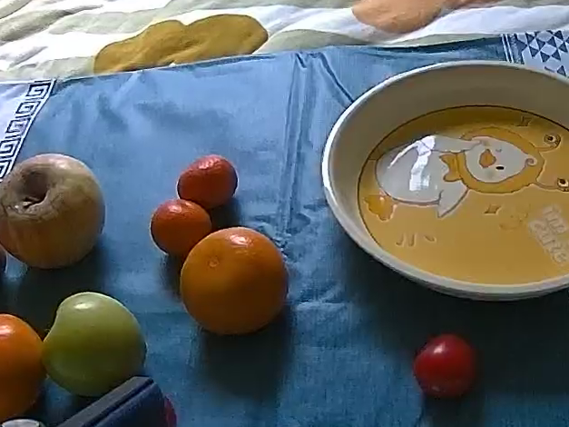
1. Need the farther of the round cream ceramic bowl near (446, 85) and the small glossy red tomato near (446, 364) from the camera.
the round cream ceramic bowl
